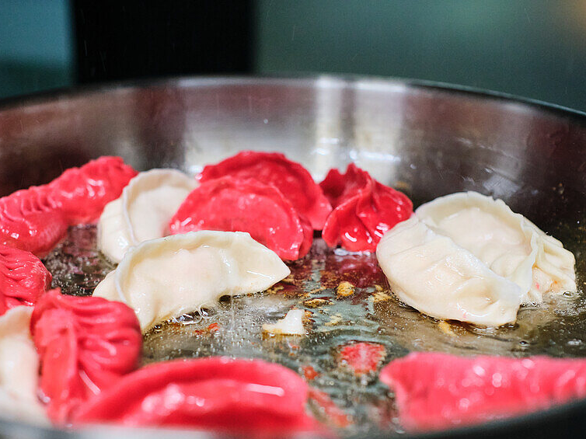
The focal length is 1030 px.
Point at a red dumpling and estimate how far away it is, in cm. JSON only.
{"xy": [210, 398], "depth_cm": 33.0}
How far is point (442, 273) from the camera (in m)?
0.434
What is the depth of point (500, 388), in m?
0.343
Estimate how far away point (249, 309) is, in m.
0.441
